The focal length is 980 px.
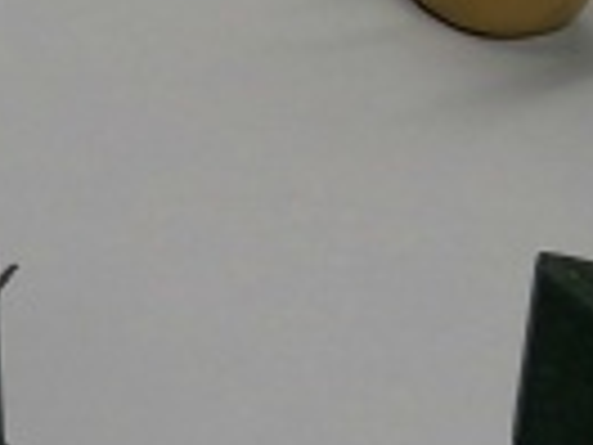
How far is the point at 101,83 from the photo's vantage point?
1.078 feet

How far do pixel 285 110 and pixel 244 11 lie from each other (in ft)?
0.239

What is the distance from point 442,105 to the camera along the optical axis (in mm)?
368

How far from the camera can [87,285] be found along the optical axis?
0.815ft

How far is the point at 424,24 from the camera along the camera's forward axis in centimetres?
41.9

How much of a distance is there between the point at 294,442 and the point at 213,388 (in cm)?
2.3

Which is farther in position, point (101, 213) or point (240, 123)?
point (240, 123)

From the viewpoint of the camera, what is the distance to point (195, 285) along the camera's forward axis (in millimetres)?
258

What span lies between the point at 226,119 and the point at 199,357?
4.40 inches

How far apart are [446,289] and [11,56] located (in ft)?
0.546

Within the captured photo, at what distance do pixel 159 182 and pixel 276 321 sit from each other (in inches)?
2.51

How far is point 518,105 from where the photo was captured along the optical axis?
38.1cm

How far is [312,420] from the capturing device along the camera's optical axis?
231 millimetres

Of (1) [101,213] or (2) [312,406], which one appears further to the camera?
(1) [101,213]

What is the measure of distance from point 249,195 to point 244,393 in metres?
0.081

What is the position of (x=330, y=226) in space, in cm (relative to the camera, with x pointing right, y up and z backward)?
(0.9, -0.2, -29.3)

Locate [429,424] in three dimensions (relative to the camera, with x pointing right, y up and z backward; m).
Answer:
(0.031, -0.049, -0.238)

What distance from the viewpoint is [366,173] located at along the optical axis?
321 millimetres

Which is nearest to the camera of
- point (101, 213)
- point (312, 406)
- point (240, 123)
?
point (312, 406)

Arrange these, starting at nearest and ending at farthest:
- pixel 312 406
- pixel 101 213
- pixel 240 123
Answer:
pixel 312 406 < pixel 101 213 < pixel 240 123

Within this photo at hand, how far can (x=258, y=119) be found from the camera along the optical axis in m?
0.331

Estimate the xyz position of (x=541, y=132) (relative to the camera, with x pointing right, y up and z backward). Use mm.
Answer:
(86, 32, -368)
